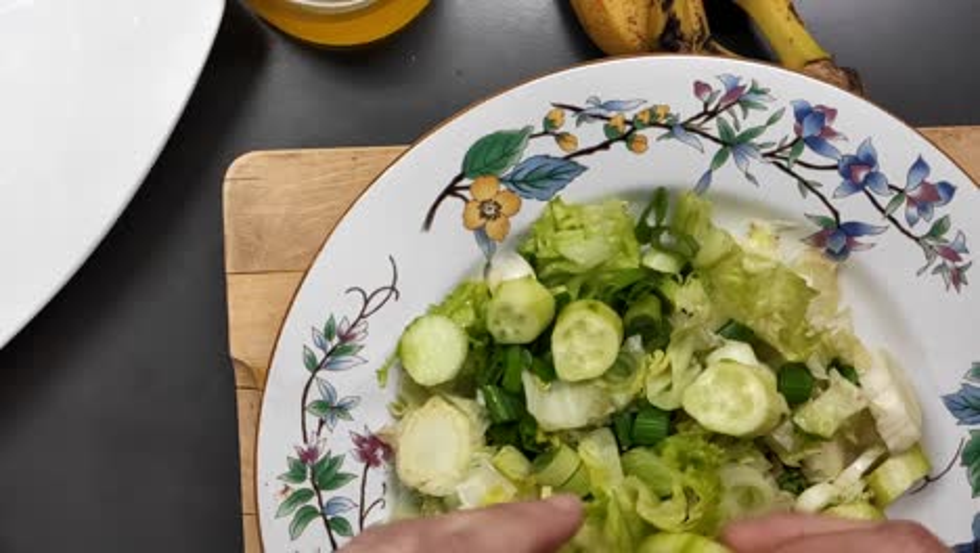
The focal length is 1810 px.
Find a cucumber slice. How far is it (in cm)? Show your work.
Position in the image: (733, 399)
Opposite edges: (685, 392), (786, 407)
Span in pixels = √((786 − 685)² + (407 − 392)²) = 102 px
Real span ≈ 3.7 cm
Depth = focal length × real span / span in pixels = 1810 × 3.7 / 102 = 65.7 cm
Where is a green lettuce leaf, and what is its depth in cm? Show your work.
Position in the image: (750, 285)
Opposite edges: (679, 202), (815, 350)
Span in pixels = √((815 − 679)² + (350 − 202)²) = 201 px
Real span ≈ 7.6 cm
Depth = focal length × real span / span in pixels = 1810 × 7.6 / 201 = 68.4 cm
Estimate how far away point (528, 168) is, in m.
0.677
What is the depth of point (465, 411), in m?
0.680
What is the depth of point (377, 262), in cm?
67.5
